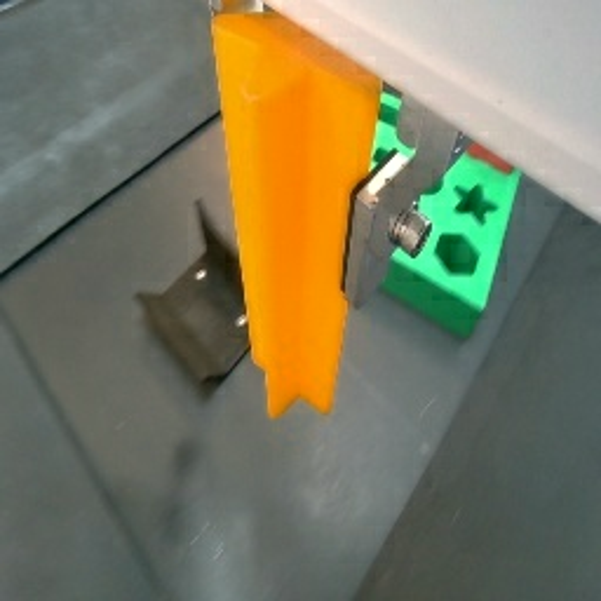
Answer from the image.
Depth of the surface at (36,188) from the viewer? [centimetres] 48.8 centimetres
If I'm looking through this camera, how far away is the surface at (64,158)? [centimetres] 50.5 centimetres
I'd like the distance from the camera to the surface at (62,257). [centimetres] 48.6 centimetres
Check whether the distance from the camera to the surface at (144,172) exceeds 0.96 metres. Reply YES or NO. NO
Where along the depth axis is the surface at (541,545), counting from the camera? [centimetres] 25.5 centimetres
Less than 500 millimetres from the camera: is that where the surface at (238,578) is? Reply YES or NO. YES
